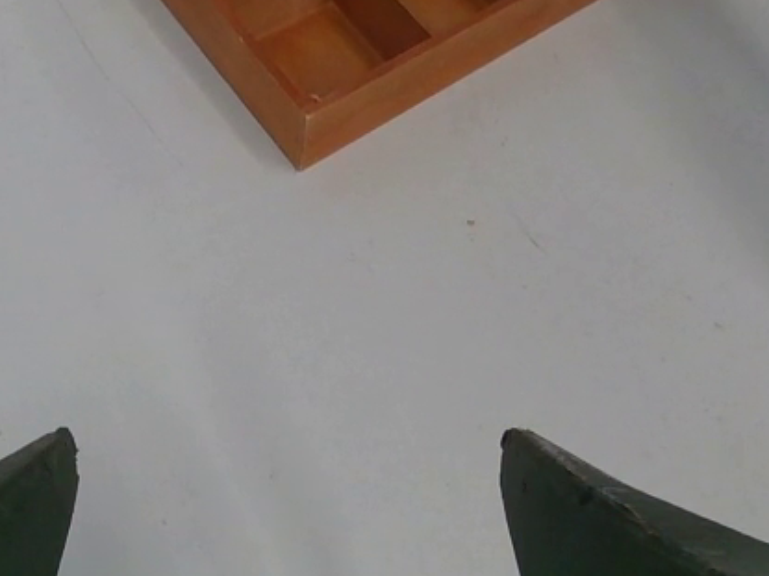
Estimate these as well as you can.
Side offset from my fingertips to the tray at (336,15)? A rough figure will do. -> 3 centimeters right.
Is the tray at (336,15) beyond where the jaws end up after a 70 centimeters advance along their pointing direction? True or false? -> False.
